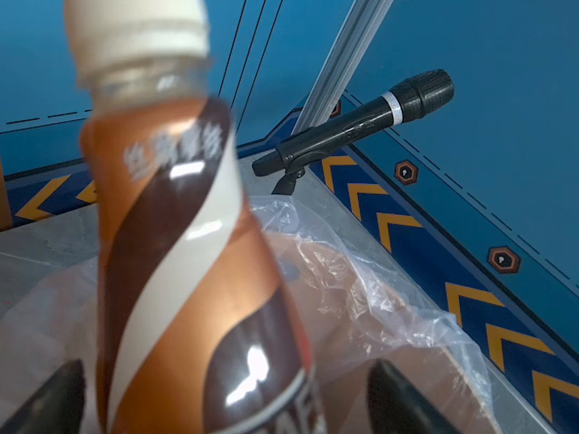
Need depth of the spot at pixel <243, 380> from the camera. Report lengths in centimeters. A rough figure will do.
7
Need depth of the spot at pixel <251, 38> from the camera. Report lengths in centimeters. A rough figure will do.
52
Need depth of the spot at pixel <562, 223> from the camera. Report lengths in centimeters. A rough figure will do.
59
